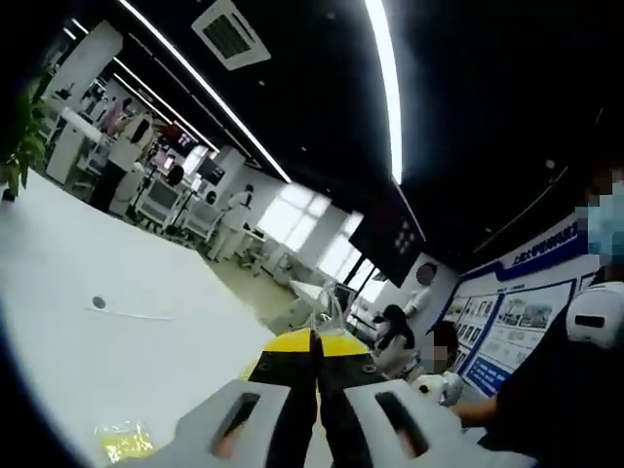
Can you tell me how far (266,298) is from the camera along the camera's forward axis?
3473mm

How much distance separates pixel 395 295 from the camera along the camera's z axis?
4.160 metres

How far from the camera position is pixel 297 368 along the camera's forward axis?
7.3 cm

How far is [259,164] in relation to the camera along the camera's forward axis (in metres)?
6.247

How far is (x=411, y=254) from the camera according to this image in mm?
1094

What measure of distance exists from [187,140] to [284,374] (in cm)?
350.2

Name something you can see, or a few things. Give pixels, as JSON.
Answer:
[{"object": "counter", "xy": [97, 322]}, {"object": "block", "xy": [125, 444]}]

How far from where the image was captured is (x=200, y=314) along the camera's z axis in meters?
0.583

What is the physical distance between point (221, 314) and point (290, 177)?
5530mm

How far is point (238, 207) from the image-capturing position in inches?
136.59

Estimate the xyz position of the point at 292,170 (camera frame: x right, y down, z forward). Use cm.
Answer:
(-62.6, -169.9, 526.6)

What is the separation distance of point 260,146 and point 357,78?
124.62 inches

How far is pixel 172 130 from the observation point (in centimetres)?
219.6

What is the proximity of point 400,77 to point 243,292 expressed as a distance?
3.369 m

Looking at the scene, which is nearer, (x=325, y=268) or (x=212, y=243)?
(x=212, y=243)

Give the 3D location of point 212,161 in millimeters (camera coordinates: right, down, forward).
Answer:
(-1813, -1277, 3132)

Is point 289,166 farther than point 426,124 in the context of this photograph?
Yes

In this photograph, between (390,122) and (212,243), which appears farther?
(212,243)
